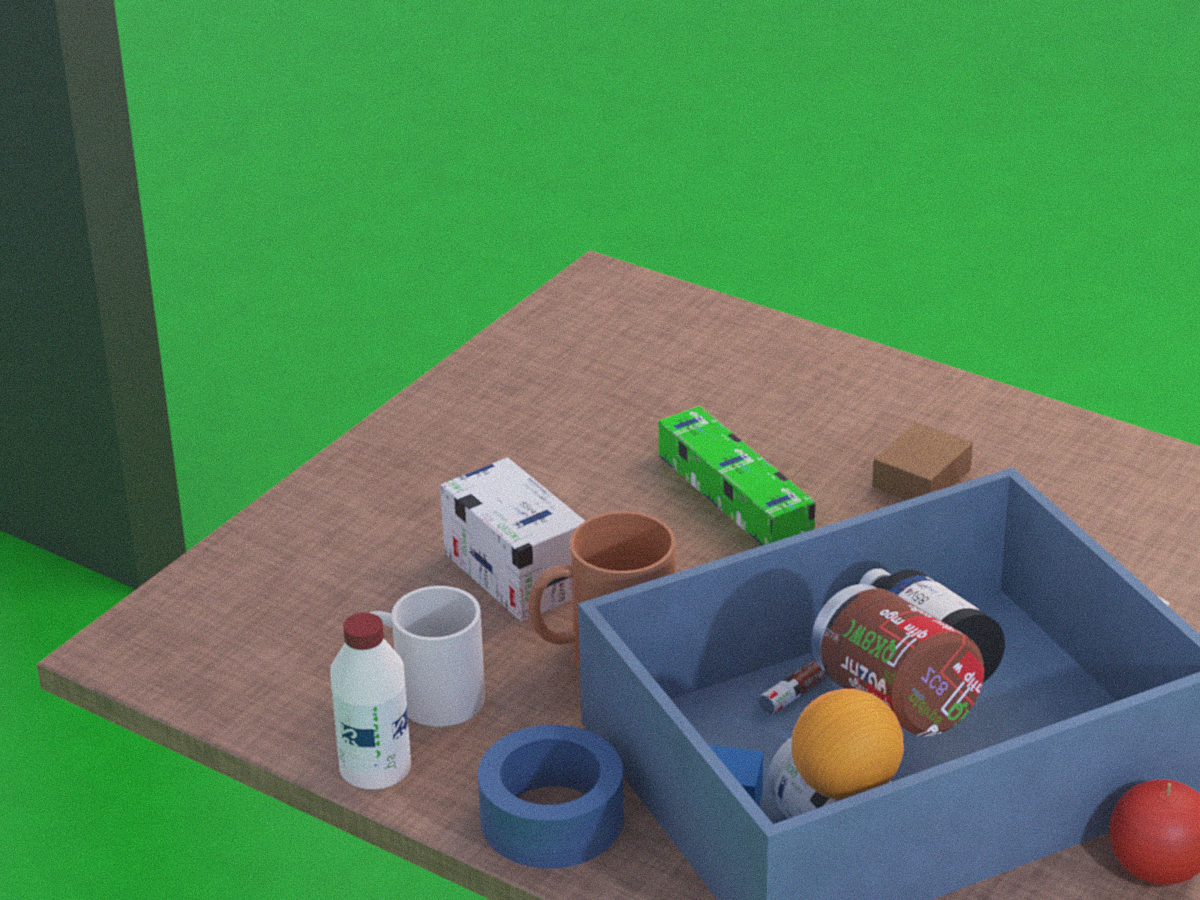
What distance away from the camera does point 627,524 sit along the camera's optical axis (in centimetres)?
219.6

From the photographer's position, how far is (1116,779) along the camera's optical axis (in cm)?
200.1

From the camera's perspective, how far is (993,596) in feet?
7.450

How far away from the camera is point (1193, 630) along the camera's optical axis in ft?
6.687

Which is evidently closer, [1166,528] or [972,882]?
[972,882]

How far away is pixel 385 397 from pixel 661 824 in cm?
205.7

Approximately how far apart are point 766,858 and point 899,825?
0.109 m

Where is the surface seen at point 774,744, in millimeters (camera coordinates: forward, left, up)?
(2117, -137, -232)

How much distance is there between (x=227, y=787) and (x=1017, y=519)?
4.584ft

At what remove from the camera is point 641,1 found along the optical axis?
5.185 m

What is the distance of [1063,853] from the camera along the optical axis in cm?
201.2

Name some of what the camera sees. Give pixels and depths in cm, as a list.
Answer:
- battery (792, 687): 215.0 cm
- bottle (370, 706): 204.1 cm

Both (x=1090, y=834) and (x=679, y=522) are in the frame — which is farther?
(x=679, y=522)

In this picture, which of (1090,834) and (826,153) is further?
(826,153)

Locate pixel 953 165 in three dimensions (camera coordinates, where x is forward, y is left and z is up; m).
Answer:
(4.607, -0.606, 0.488)

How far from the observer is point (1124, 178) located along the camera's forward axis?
14.950ft

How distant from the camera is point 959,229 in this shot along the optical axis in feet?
14.510

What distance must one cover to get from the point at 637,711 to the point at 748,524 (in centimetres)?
36.6
